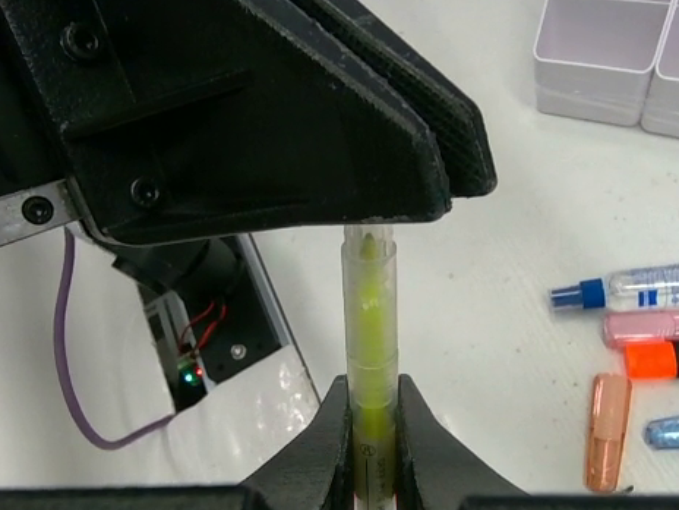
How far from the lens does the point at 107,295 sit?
59.9cm

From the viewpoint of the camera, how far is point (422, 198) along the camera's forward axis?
0.245 feet

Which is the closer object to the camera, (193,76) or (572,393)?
(193,76)

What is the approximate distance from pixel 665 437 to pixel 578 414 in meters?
0.060

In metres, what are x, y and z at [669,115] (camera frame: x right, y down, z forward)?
(0.269, -0.114, 0.456)

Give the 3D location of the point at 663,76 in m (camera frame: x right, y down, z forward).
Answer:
(0.245, -0.135, 0.426)

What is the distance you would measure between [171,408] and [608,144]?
1.489 feet

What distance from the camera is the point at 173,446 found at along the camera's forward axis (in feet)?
1.656

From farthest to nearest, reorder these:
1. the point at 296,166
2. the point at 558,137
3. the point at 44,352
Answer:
1. the point at 44,352
2. the point at 558,137
3. the point at 296,166

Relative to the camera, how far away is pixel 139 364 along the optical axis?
553mm

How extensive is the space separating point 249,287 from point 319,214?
45.8cm

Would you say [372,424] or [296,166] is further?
[372,424]

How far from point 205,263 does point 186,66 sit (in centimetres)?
40.3

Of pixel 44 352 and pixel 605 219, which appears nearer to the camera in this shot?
pixel 605 219

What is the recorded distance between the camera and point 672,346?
0.396 metres

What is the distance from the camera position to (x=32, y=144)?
0.404 feet

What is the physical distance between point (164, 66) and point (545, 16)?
0.445m

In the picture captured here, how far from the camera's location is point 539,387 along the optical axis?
429 millimetres

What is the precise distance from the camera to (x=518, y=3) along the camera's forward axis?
0.591 metres

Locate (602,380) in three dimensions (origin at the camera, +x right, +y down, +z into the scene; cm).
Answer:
(19.3, 9.2, 40.3)

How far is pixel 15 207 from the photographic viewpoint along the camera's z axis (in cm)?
12.4

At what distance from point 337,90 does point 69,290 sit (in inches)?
23.81

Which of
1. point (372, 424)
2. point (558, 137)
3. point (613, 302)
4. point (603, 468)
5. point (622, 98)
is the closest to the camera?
point (372, 424)
